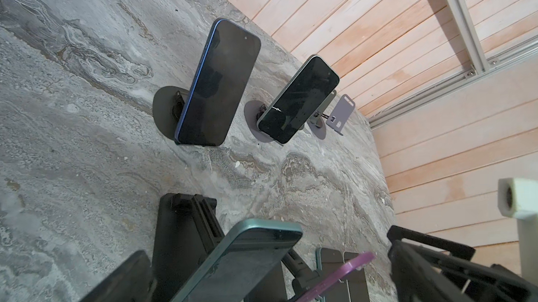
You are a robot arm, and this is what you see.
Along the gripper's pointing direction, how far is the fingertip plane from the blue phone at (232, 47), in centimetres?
That'd be 22.2cm.
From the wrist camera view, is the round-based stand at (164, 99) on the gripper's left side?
yes
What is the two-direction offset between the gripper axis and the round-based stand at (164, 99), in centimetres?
In the gripper's own frame, pointing the fingers straight at the round-based stand at (164, 99) calls for a shift of 14.5cm to the left and 4.0cm down.
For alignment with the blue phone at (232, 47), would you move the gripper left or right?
The answer is left.
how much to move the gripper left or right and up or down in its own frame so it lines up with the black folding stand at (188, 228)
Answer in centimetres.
Move the gripper 9.5cm to the left and 14.4cm down.
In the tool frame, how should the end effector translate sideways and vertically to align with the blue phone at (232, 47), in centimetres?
The alignment correction needed for the blue phone at (232, 47) in the gripper frame is 4.5cm to the left and 2.9cm up.
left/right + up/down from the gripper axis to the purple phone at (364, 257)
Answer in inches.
To center the purple phone at (364, 257) on the tool axis, the gripper moves 3.7in to the right and 5.6in down.
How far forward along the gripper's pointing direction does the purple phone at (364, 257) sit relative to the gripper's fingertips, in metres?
Approx. 0.100m.
